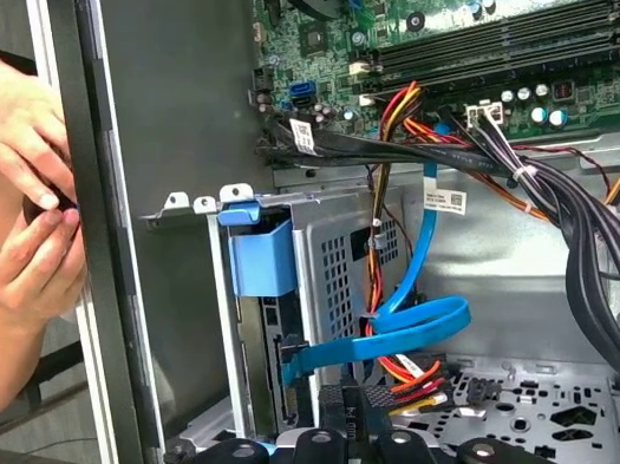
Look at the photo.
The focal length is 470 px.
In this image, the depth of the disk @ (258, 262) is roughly 19.6 centimetres.
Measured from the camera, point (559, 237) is 27.9 centimetres away.
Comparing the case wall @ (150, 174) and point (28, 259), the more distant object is point (28, 259).
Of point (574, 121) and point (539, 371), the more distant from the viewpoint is point (539, 371).
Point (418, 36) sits 28.6 centimetres from the camera.
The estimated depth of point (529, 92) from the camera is 25.2 centimetres.
